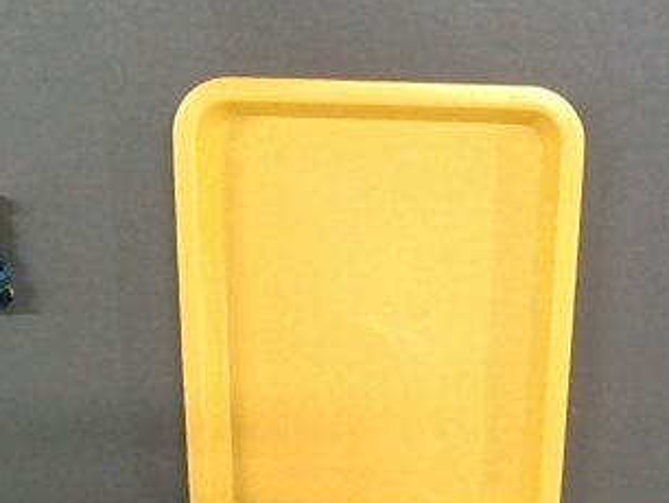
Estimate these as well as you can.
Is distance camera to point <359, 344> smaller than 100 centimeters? Yes
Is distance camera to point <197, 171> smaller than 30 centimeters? No
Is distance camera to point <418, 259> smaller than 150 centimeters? Yes
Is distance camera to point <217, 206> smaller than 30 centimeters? No
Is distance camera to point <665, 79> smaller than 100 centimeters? Yes
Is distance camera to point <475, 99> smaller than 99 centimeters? Yes
